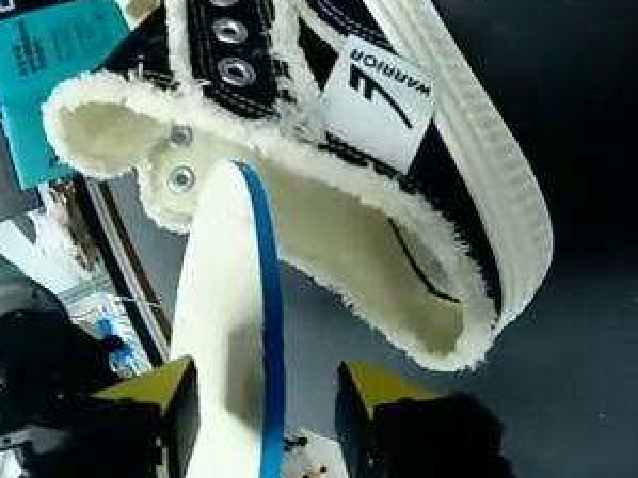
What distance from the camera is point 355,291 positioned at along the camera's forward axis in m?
0.187

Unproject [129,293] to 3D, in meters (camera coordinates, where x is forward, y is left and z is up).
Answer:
(1.244, 0.556, -0.172)

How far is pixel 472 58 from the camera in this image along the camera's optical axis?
0.499ft

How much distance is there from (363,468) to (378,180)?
0.252 ft

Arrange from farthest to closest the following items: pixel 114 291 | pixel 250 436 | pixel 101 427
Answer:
1. pixel 114 291
2. pixel 250 436
3. pixel 101 427

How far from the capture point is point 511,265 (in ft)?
0.465

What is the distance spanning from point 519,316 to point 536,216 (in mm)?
56

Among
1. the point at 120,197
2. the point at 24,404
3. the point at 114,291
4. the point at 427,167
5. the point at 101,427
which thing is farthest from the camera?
the point at 114,291

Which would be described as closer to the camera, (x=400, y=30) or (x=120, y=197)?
(x=400, y=30)

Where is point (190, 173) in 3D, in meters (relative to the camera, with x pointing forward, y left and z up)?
(0.174, 0.051, 0.026)

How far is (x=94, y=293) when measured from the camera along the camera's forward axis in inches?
49.00

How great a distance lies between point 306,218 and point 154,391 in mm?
104

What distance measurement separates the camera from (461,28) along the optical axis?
0.149 metres

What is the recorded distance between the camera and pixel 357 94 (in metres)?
0.130

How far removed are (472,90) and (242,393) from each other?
0.404ft

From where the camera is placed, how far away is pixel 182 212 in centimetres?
17.7

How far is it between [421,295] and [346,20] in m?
0.117

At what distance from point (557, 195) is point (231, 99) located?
0.119 m

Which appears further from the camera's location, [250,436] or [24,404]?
[24,404]

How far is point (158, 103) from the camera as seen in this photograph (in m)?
0.110

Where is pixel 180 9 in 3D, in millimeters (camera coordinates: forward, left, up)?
(122, 42, 71)

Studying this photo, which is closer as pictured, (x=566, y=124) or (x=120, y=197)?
(x=566, y=124)

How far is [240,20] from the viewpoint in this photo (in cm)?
12.9
